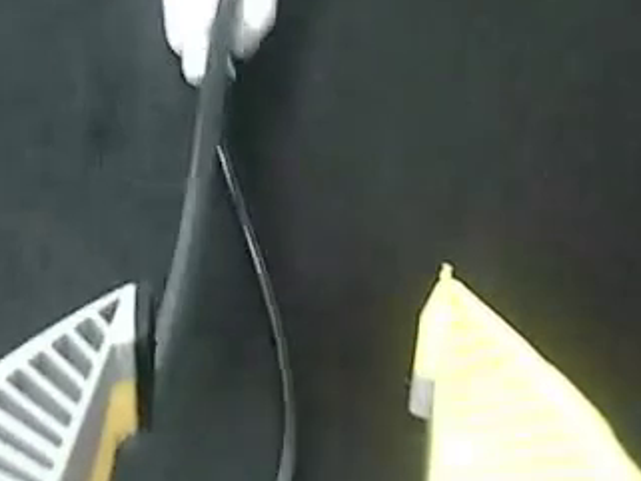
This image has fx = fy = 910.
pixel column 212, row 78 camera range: 166 millimeters
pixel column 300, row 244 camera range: 184 millimeters
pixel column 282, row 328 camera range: 182 millimeters
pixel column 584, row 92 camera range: 196 millimeters
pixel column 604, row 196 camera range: 195 millimeters
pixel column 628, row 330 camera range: 194 millimeters
